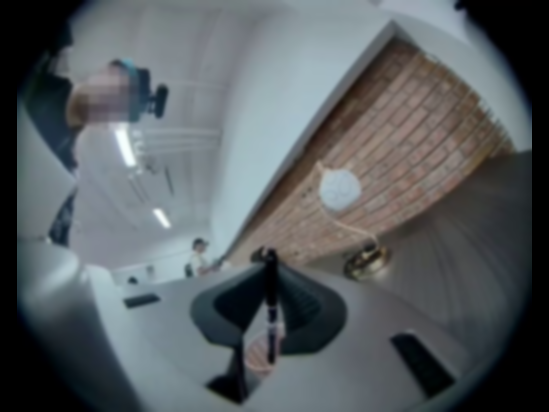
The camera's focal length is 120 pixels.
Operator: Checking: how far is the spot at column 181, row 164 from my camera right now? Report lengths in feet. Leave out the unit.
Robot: 7.0
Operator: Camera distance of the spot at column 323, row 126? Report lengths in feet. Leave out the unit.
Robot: 2.1
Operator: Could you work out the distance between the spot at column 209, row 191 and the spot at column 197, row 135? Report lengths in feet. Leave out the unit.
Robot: 6.0
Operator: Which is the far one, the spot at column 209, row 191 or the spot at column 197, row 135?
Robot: spot at column 209, row 191
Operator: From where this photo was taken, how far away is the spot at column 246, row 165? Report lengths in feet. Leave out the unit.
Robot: 3.9
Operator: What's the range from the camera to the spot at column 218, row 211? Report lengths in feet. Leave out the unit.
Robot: 8.7
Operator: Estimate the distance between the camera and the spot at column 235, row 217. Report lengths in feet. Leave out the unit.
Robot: 5.6
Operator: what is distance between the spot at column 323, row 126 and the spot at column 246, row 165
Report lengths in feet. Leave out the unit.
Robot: 2.6
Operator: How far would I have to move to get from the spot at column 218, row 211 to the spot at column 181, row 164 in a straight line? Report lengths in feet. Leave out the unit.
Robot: 4.3
